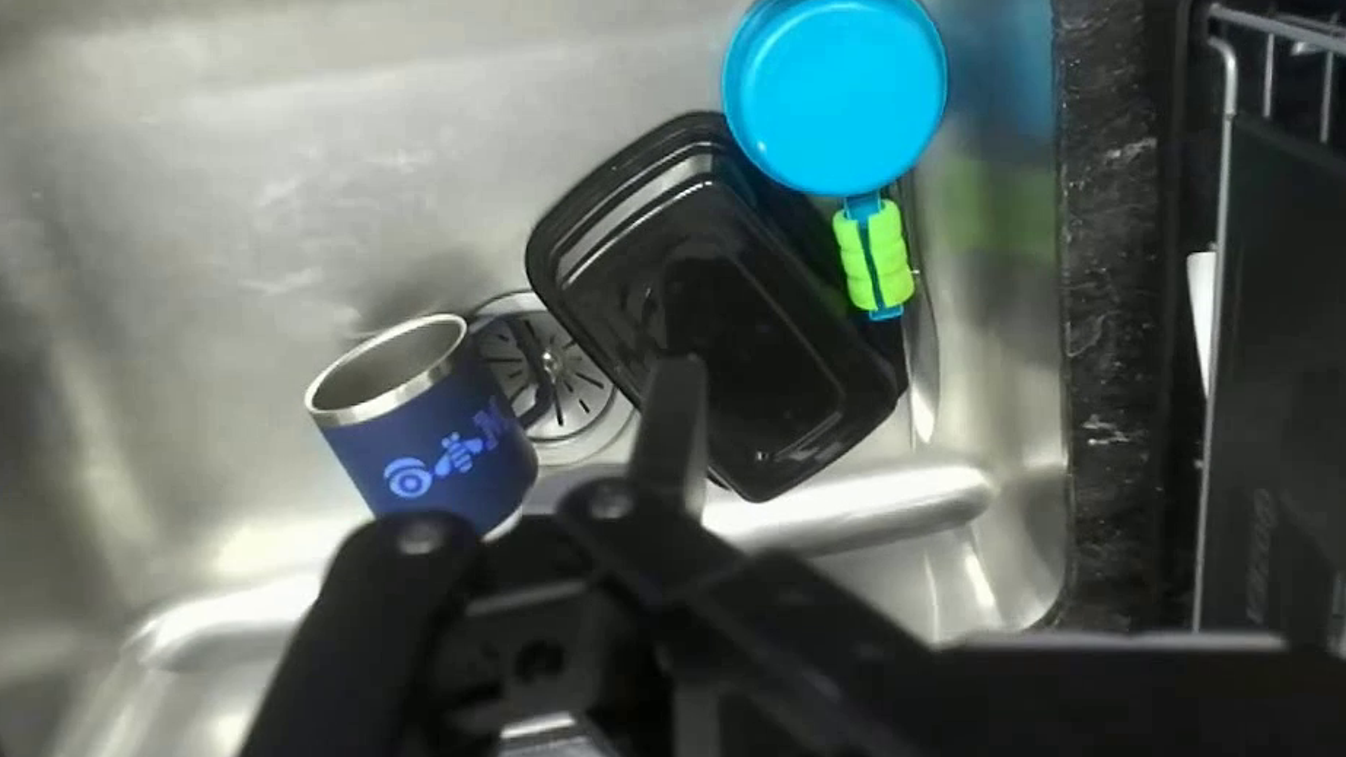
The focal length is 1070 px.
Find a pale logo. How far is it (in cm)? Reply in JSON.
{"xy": [457, 457], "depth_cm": 54.8}
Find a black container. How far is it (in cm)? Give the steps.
Pixel: (744, 325)
Endpoints: (601, 165), (816, 474)
Size in the image = sqrt((816 - 601)**2 + (474 - 165)**2) = 376 px
Real size ~ 21.6 cm
Depth = focal length * real size / size in the image = 1070 * 21.6 / 376 = 61.5 cm
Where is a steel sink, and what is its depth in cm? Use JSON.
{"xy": [162, 108], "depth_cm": 51.4}
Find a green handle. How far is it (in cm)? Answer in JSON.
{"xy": [875, 258], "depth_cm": 57.8}
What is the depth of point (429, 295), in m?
0.572
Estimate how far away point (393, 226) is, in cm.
55.4
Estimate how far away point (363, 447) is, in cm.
52.7
